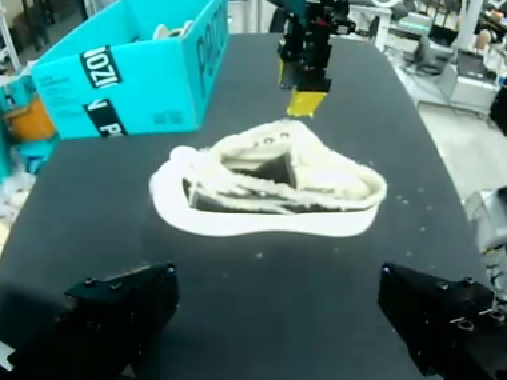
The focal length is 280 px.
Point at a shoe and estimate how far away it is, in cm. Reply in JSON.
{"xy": [271, 196], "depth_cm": 25.5}
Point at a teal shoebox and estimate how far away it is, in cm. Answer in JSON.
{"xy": [107, 82], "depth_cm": 33.9}
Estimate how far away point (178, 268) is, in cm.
28.0
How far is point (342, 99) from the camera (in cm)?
49.8
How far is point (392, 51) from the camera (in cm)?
225.8
